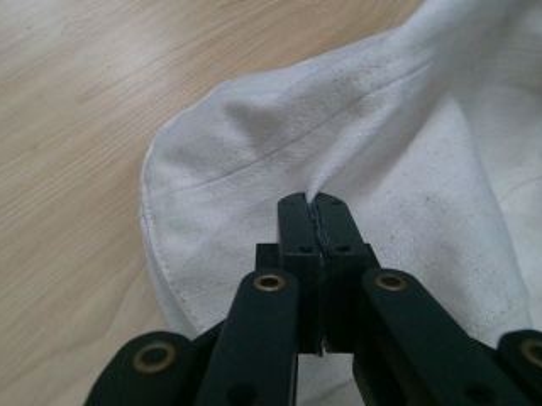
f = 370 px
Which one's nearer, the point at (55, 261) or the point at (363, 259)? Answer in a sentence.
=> In this photo, of the point at (55, 261) and the point at (363, 259), the one closer to the camera is the point at (363, 259).
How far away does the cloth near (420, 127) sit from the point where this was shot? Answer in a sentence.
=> Measured from the camera, the cloth near (420, 127) is 6.0 inches away.
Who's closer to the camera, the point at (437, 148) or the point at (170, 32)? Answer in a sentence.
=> Weighing the point at (437, 148) against the point at (170, 32) for camera distance, the nearer is the point at (437, 148).
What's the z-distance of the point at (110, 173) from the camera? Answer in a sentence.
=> From the lens, the point at (110, 173) is about 6.9 inches away.
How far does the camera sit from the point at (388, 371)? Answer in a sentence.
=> The distance from the camera to the point at (388, 371) is 2.6 inches.
